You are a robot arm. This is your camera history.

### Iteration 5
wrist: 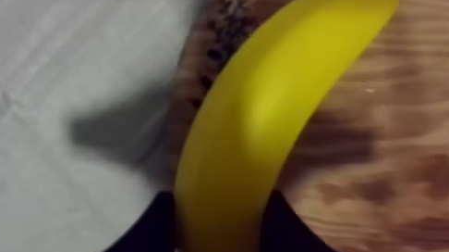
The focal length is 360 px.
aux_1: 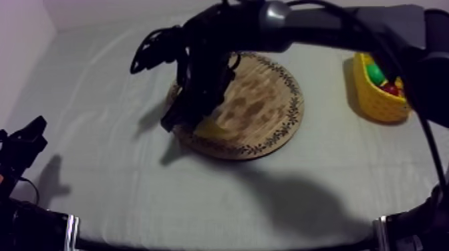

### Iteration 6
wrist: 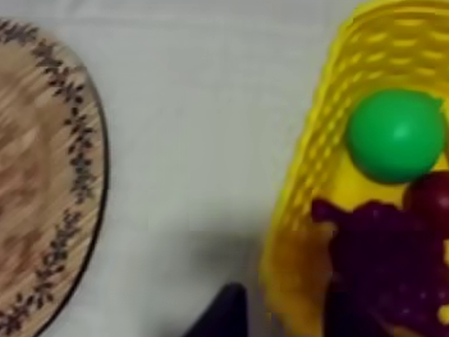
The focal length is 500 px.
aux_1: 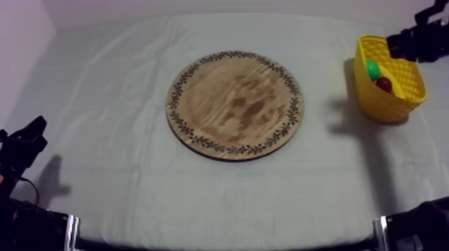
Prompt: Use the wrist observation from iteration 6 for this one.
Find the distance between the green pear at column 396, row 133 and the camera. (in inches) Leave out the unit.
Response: 11.2

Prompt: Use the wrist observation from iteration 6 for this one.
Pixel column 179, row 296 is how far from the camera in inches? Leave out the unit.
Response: 13.2

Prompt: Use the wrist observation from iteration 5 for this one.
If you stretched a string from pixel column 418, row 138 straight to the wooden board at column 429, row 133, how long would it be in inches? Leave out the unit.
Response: 0.3

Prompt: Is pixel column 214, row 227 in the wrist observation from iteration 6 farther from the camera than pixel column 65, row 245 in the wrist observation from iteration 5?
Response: Yes.

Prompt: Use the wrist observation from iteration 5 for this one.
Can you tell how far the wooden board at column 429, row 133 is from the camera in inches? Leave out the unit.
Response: 6.8

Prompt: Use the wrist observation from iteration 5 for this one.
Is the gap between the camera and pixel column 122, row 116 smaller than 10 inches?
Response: Yes.

